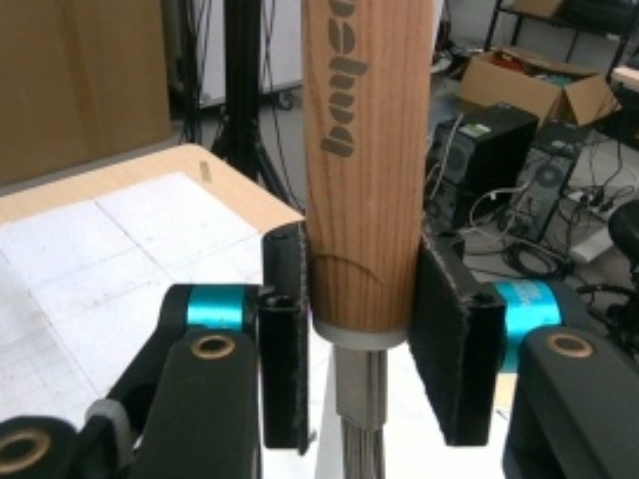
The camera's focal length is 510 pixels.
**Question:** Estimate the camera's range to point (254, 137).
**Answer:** Approximately 1.57 meters.

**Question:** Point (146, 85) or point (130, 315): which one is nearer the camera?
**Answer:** Point (130, 315).

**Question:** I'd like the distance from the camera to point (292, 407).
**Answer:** Approximately 0.08 meters.

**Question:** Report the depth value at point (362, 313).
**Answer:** Approximately 0.09 meters.

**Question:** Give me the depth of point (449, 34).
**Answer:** Approximately 3.30 meters.

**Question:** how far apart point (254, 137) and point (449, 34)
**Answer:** Approximately 2.25 meters.

